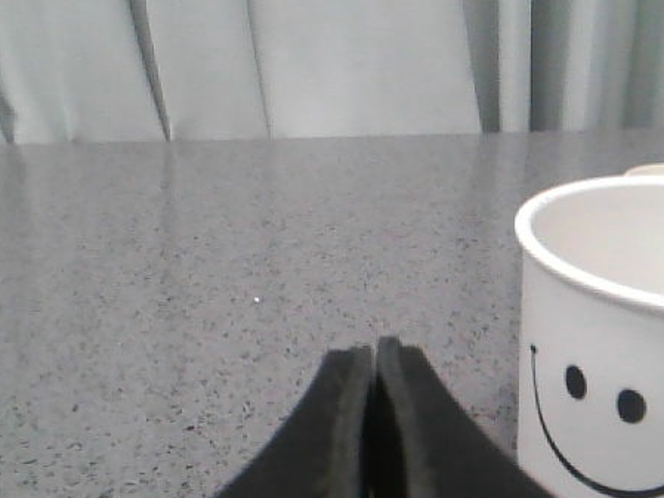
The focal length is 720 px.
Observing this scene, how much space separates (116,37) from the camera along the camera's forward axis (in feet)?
1.978

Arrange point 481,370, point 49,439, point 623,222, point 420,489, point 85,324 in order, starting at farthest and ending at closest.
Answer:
1. point 85,324
2. point 481,370
3. point 49,439
4. point 623,222
5. point 420,489

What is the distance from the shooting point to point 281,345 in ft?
1.016

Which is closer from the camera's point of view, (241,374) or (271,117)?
(241,374)

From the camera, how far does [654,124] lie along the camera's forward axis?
25.32 inches

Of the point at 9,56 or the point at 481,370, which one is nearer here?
the point at 481,370

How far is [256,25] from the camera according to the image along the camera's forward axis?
61.5 centimetres

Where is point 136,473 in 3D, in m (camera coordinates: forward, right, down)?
(0.241, -0.063, 0.072)

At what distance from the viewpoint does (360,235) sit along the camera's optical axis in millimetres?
419

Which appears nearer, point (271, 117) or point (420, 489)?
point (420, 489)

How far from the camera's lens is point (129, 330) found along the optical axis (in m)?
0.329

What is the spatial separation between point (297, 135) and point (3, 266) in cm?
30.4

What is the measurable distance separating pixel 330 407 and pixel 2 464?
0.194 metres

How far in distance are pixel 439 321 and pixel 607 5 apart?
412 mm

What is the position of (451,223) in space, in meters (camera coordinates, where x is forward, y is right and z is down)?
(0.432, 0.072, -0.015)

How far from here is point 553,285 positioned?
0.173 m

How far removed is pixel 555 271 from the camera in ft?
0.557

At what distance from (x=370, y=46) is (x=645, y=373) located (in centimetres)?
49.0

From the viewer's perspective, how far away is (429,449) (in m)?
0.084

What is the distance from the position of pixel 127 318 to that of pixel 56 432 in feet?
0.270

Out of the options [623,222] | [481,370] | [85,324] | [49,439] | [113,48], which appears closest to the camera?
[623,222]

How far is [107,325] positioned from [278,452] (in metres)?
0.268

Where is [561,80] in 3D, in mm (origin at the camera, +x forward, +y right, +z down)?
(634, 204, -150)
